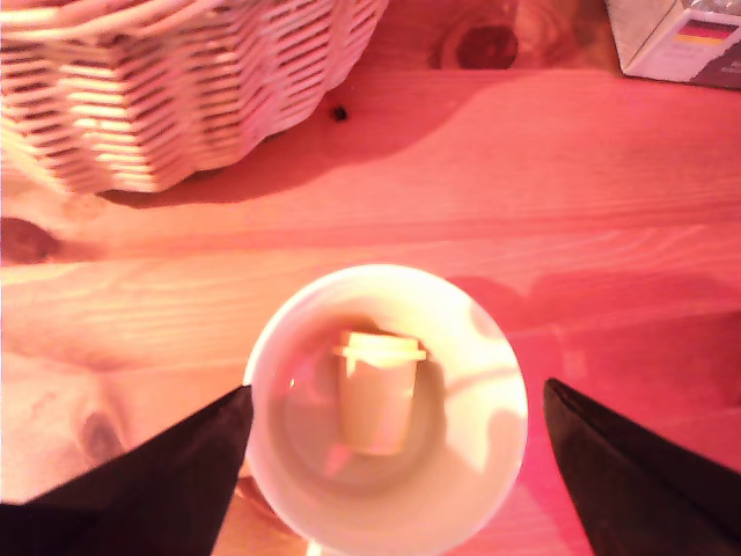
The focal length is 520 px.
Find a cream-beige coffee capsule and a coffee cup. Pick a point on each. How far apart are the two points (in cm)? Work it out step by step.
Cream-beige coffee capsule: pixel (376, 395), depth: about 18.4 cm
Coffee cup: pixel (463, 336), depth: about 16.7 cm
Offset across the image: about 3.6 cm
Depth offset = 18.4 - 16.7 = 1.7 cm
Total distance = sqrt(offset across the image^2 + depth offset^2) = sqrt(3.6^2 + 1.7^2) = 4.0 cm
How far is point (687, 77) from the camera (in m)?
0.29
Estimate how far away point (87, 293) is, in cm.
21.9
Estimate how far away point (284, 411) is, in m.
0.21
